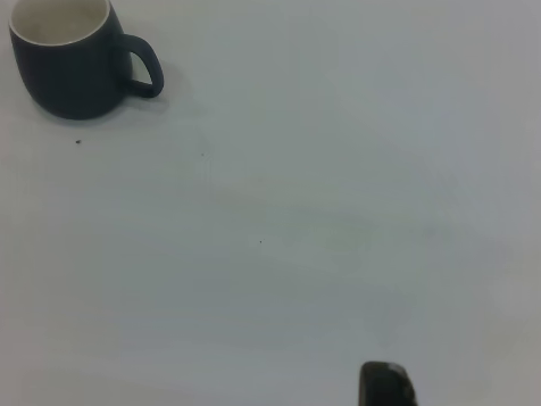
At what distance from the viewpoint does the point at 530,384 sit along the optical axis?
0.48m

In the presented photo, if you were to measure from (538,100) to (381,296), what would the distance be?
24.7 centimetres

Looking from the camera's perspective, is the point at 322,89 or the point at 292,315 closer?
the point at 292,315

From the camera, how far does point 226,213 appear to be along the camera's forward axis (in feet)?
1.82

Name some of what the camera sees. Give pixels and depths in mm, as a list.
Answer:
- rounded blue-grey mug [74,57]: 543 mm

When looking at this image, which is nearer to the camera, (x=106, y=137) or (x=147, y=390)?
(x=147, y=390)

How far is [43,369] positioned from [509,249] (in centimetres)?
35.7

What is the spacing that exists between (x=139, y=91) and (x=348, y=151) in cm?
19.3

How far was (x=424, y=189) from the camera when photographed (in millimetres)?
570

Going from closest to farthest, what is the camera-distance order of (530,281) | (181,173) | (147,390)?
(147,390) < (530,281) < (181,173)

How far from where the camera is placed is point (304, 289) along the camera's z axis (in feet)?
1.70

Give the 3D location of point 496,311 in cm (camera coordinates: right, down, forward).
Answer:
(16.5, 7.9, 51.0)

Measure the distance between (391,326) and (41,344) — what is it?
252mm

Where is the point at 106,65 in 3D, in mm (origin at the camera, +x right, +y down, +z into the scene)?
(-134, -113, 569)

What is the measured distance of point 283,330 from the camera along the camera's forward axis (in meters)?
0.50

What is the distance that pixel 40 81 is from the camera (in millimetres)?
566

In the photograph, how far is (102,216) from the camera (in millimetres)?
554

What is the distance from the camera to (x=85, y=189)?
568mm
